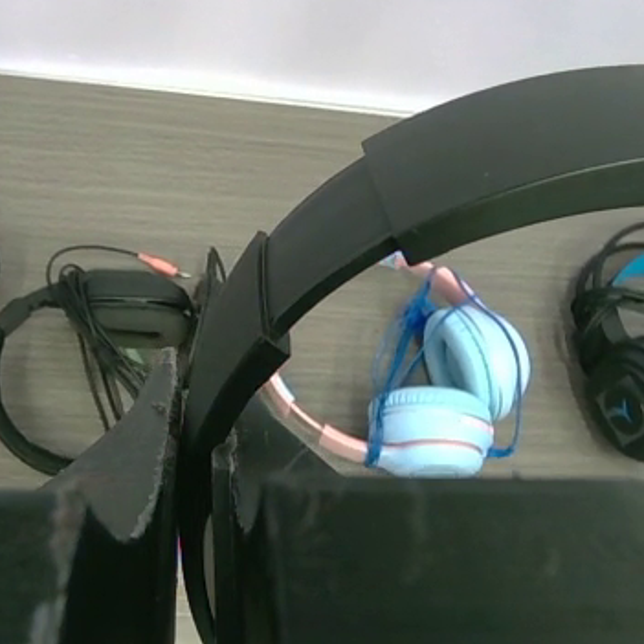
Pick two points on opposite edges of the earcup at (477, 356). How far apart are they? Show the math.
True size ≈ 8.3 cm
Endpoints: (427, 324), (526, 388)
Apparent size = √((526 − 427)² + (388 − 324)²) = 118 px
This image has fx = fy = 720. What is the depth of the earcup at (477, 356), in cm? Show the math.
Depth = focal length × true size / apparent size = 720 × 8.3 / 118 = 50.6 cm
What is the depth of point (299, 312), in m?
0.085
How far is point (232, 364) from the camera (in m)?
0.092
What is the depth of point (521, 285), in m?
0.631
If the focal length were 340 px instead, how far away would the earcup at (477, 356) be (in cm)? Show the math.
Depth = focal length × true size / apparent size = 340 × 8.3 / 118 = 23.9 cm
